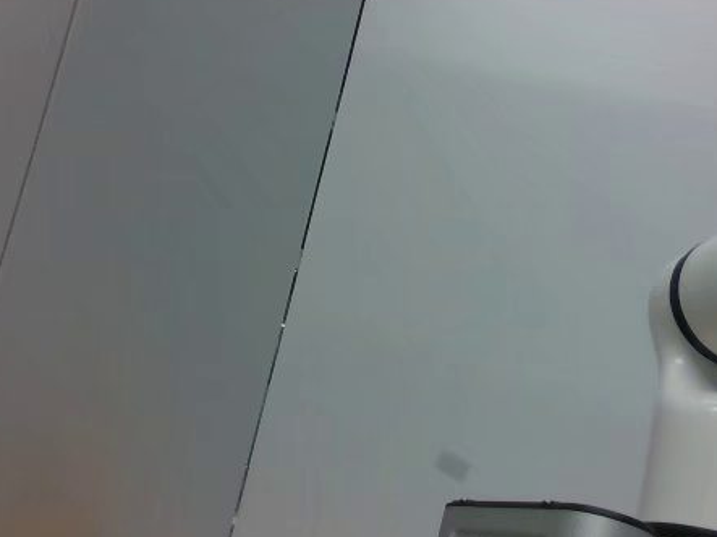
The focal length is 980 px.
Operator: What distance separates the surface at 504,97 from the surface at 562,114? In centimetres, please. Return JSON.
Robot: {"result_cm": 5.9}
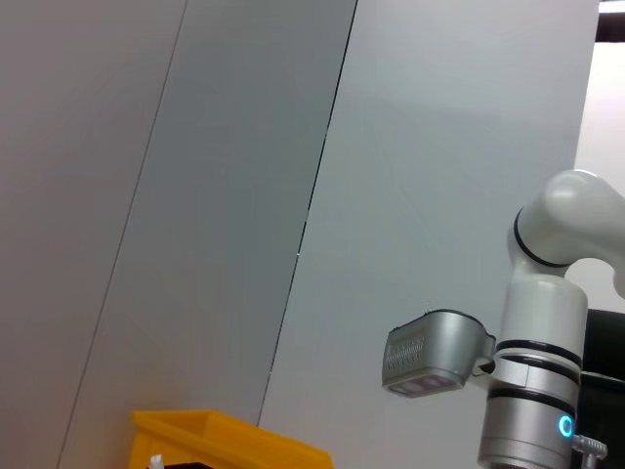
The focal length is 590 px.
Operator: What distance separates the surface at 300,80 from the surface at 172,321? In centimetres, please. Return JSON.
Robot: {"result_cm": 42.5}
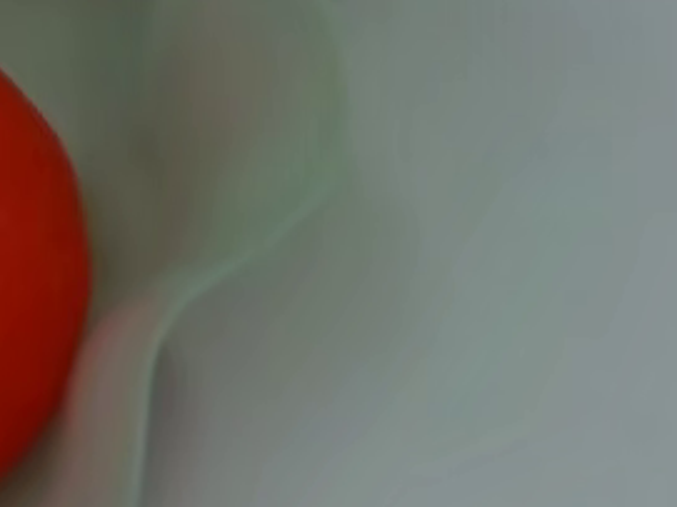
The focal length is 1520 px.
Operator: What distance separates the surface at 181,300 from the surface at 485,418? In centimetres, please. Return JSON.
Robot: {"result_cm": 6.4}
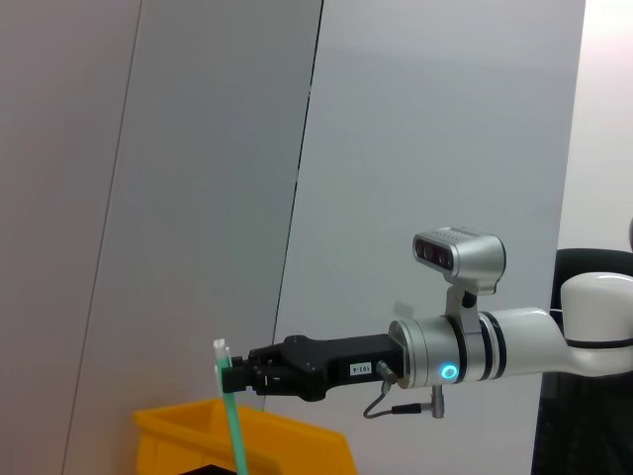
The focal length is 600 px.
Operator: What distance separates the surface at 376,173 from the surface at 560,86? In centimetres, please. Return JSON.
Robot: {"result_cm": 28.9}
